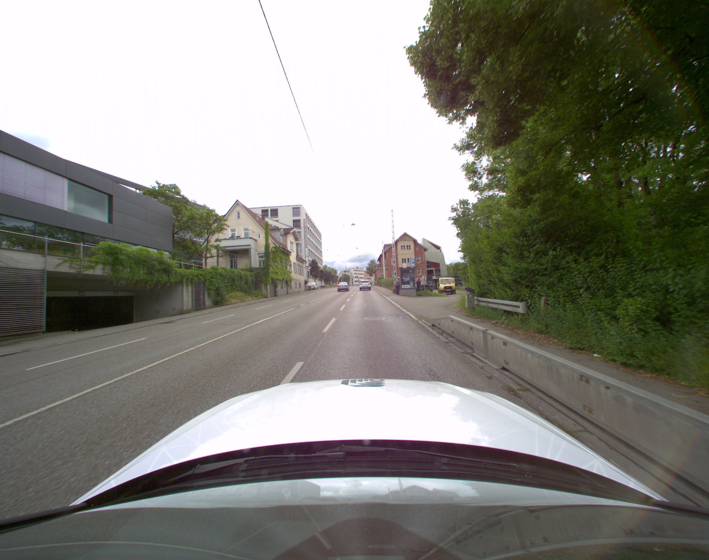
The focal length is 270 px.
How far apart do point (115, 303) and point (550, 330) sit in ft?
111

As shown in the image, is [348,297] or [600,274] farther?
[348,297]

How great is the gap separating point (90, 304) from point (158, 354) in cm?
2986

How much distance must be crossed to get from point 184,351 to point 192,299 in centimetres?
1669

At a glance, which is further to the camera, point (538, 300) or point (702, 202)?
point (538, 300)

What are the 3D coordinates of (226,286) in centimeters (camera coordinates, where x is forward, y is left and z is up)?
(2514, 1264, -73)

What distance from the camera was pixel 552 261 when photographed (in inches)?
286

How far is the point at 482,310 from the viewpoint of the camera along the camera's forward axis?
30.7 ft

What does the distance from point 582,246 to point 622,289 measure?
152 cm

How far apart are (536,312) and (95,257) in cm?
1938

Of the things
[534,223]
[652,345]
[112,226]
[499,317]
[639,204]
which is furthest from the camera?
[112,226]

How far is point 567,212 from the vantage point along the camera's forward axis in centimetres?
666

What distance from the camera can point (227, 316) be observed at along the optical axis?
13992 millimetres

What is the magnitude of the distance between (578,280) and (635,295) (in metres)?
1.08

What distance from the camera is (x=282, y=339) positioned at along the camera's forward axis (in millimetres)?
7124

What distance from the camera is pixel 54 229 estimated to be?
52.9 ft

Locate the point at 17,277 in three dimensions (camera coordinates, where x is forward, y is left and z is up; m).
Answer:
(10.13, 13.06, 0.04)

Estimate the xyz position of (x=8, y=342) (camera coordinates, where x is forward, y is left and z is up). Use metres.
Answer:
(9.51, 12.58, -2.26)

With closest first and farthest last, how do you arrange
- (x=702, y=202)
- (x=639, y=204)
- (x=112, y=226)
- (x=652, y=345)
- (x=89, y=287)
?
1. (x=652, y=345)
2. (x=702, y=202)
3. (x=639, y=204)
4. (x=89, y=287)
5. (x=112, y=226)

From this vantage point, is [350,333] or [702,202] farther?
[350,333]

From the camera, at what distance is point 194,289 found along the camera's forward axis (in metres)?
20.6

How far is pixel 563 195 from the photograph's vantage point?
6.92 meters

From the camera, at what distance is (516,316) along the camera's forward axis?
7.55 m
